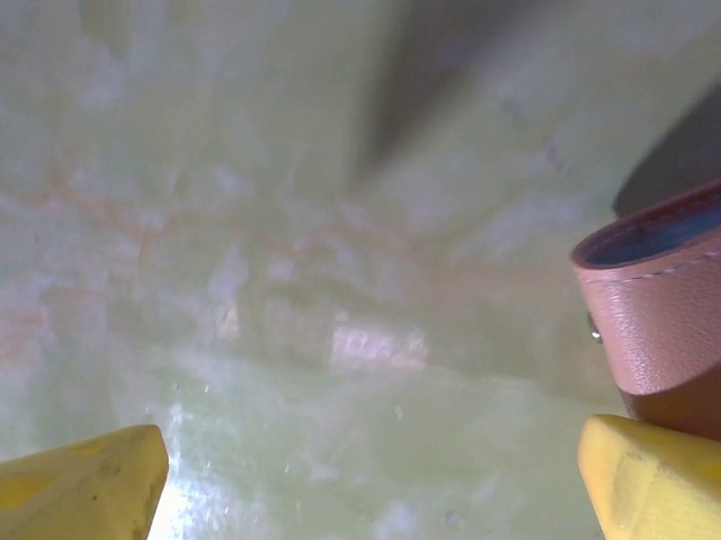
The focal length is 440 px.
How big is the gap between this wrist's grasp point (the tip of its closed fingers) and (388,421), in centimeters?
2.4

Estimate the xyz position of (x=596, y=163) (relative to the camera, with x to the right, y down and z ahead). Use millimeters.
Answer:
(47, -22, 88)

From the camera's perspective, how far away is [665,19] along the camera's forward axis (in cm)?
7.9

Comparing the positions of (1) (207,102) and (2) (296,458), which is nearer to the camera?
(1) (207,102)

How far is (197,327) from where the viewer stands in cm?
11.6

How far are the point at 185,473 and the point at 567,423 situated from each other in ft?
0.365

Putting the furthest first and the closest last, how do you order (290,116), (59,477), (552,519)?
(552,519), (290,116), (59,477)

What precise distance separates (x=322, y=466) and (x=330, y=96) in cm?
9.8

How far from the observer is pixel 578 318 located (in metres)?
0.099

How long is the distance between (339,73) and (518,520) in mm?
123

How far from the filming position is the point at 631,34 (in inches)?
3.18

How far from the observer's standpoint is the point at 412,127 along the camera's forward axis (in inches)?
3.63

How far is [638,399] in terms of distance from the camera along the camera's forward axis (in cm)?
8.2

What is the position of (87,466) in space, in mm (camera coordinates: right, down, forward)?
(-46, 32, 72)

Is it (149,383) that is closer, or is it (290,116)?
(290,116)

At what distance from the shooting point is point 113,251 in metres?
0.114

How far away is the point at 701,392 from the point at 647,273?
2.4 cm

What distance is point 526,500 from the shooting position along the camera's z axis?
117 millimetres

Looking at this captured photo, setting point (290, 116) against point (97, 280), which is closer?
point (290, 116)

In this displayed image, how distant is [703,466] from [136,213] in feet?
0.412

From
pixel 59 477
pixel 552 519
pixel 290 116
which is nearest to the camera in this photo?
pixel 59 477

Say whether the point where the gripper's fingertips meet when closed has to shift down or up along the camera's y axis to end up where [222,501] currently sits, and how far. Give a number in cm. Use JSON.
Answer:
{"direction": "down", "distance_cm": 3.5}

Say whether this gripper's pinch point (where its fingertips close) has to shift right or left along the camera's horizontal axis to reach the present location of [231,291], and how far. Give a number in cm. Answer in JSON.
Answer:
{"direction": "left", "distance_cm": 3.5}

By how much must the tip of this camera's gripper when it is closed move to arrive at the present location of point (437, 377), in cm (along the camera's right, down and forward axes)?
(1.7, -1.0, 1.7)

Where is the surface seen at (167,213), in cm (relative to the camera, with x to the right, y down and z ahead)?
(-4.8, -1.4, 10.8)

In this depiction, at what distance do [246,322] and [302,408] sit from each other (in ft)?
0.093

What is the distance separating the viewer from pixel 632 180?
0.088 m
